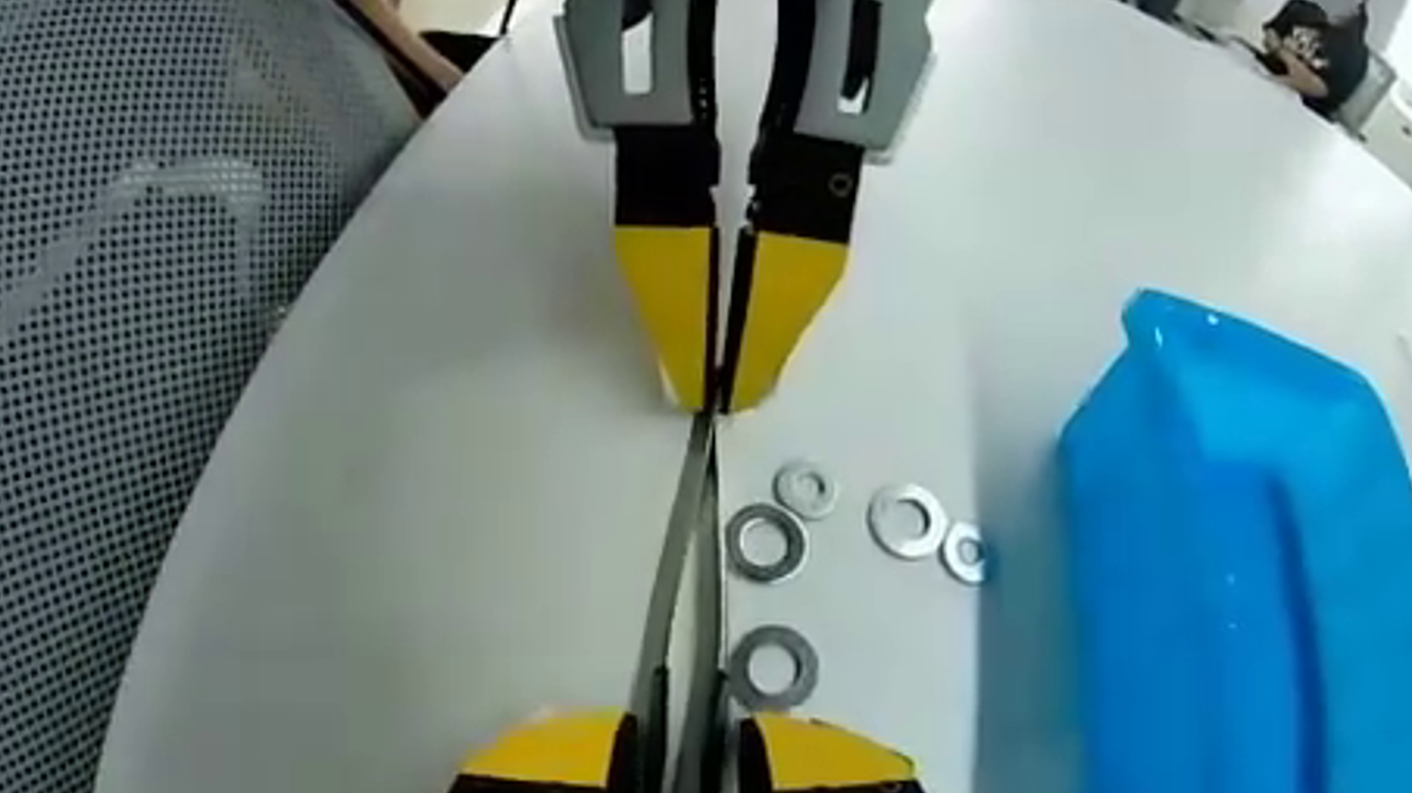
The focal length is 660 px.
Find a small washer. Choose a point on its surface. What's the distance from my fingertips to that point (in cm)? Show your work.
Where the fingertips would meet: at (715, 722), depth ≈ 12.5 cm
Small washer: at (748, 516), depth ≈ 15.0 cm
Ahead = object depth - fingertip depth = 15.0 - 12.5 = 2.5 cm
Right of the fingertips ≈ 0.8 cm
Down from the fingertips ≈ -4.0 cm
Distance = √(ahead² + right² + down²) = √(2.5² + 0.8² + (-4.0)²) = 4.8 cm
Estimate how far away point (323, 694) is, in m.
0.12
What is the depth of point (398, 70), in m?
0.23
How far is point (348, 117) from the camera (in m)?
0.21
